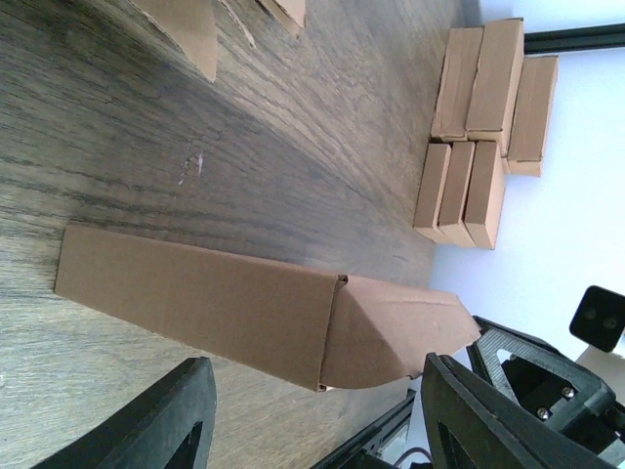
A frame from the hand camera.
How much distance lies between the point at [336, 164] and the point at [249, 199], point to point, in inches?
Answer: Around 4.9 in
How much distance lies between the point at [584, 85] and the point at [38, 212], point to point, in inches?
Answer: Around 34.5 in
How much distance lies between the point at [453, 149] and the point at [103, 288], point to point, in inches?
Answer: Around 22.3 in
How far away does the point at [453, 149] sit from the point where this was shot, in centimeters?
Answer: Around 60.1 cm
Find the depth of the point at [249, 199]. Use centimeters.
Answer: Around 26.2 cm
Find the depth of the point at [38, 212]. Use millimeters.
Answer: Around 153 mm
